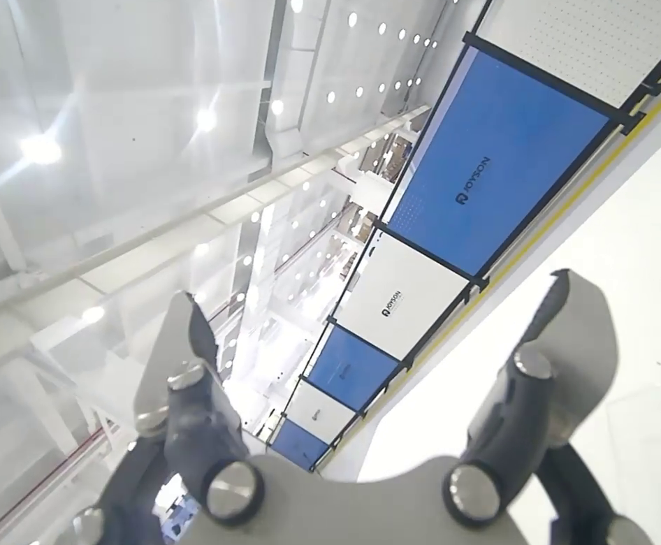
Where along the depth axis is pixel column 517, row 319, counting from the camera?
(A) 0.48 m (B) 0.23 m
A
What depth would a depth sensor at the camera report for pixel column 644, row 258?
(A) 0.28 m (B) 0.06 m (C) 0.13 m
A
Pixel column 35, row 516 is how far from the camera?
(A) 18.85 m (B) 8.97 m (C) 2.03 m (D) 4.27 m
D
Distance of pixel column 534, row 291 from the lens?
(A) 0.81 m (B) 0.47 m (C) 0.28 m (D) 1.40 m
B
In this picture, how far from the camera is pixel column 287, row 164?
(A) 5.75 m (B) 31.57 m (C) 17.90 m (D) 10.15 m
A
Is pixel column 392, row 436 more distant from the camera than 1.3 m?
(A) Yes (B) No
B
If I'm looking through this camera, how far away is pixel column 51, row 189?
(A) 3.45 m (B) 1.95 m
A
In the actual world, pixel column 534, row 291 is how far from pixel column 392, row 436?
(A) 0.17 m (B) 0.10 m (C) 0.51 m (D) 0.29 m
C
